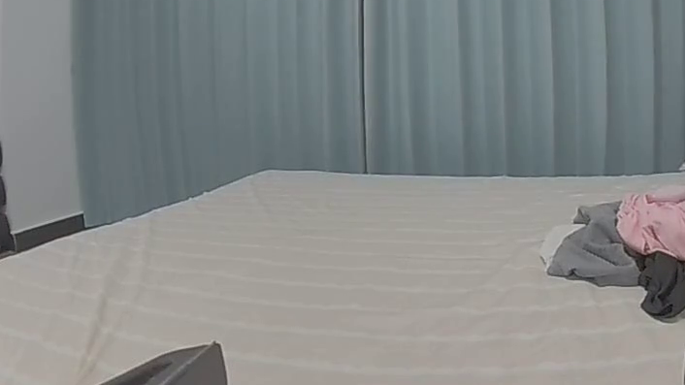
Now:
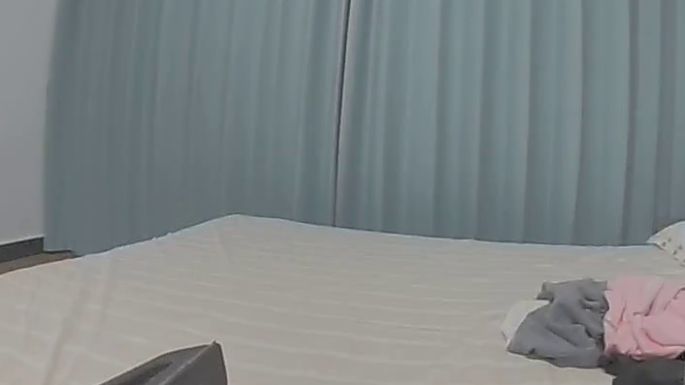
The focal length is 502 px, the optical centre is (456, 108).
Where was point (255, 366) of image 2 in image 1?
[299, 304]
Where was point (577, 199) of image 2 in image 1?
[607, 130]
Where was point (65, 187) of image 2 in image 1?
[99, 164]
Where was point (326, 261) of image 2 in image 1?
[361, 205]
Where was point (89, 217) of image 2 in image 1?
[125, 191]
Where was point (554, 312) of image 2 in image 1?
[591, 233]
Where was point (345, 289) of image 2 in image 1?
[382, 229]
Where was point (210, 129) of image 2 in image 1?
[235, 91]
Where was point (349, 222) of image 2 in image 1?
[381, 170]
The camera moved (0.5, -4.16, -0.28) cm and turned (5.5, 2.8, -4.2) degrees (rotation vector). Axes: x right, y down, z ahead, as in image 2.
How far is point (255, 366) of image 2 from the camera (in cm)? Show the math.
Match in image 1: (299, 304)
Lens distortion: too large to triangulate
Estimated depth ≈ 65.4 cm
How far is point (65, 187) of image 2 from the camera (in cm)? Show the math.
Match in image 1: (99, 164)
Lens distortion: too large to triangulate
Estimated depth ≈ 214.7 cm
